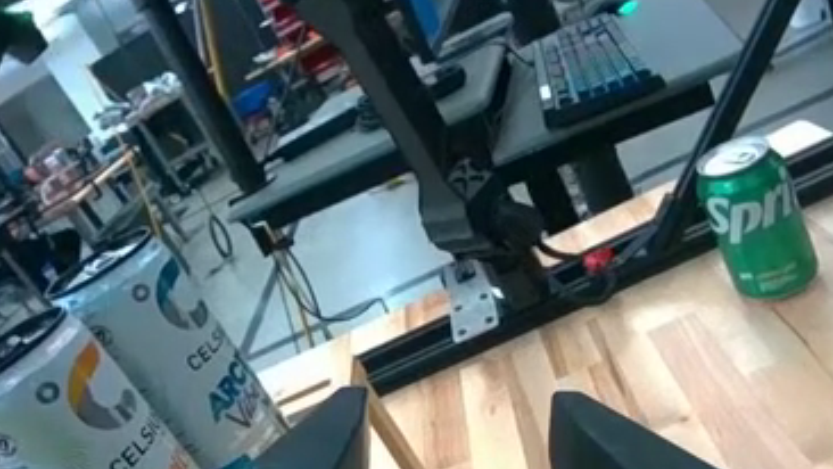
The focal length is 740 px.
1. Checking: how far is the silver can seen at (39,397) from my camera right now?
26 cm
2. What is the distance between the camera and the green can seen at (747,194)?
55 cm
